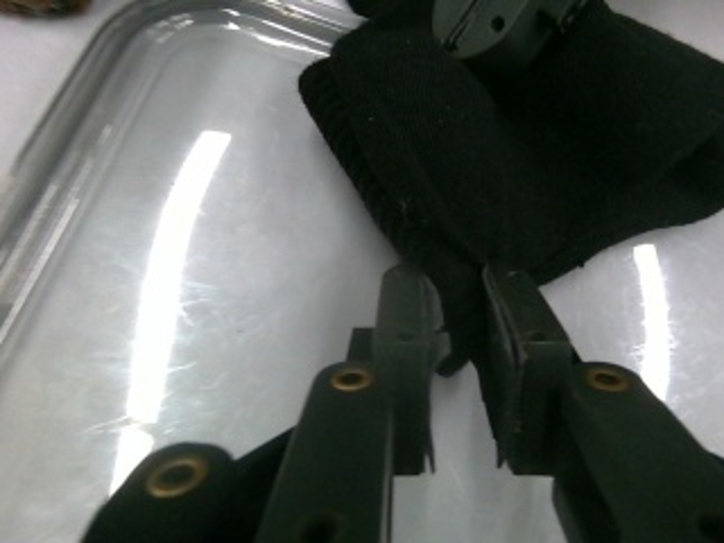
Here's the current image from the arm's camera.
Farther one, the spot at (x=584, y=498) or the spot at (x=96, y=510)?
The spot at (x=96, y=510)
Need depth of the spot at (x=562, y=91) from the camera.
Approx. 100 mm
Depth of the spot at (x=30, y=417) from the viewer?
Approx. 99 mm
the depth at the spot at (x=132, y=59)?
Approx. 126 mm
Tell me how far into the scene the spot at (x=528, y=175) sits, measured from the camera.
Approx. 107 mm
